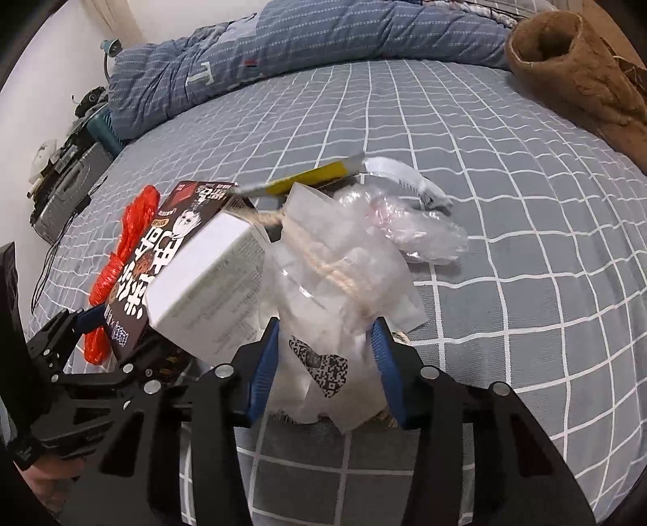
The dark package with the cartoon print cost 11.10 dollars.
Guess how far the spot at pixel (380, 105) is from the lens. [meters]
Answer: 0.321 meters
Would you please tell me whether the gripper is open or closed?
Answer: It is open.
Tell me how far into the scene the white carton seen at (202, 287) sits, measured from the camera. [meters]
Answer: 0.101 meters
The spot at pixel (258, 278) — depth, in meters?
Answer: 0.117 meters
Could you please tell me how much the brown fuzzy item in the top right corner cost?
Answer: I'm sorry, but the photo can't show what it cost.
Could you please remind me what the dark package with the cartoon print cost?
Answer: 11.10 dollars.
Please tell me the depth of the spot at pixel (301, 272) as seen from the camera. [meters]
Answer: 0.116 meters
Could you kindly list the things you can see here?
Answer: There is a bed with a grid-patterned cover, a rolled-up blue quilt, a brown fuzzy item, clear and white plastic bags, a white box, a dark printed package, a bright red plastic item, a yellow-and-white item and a black gripper.
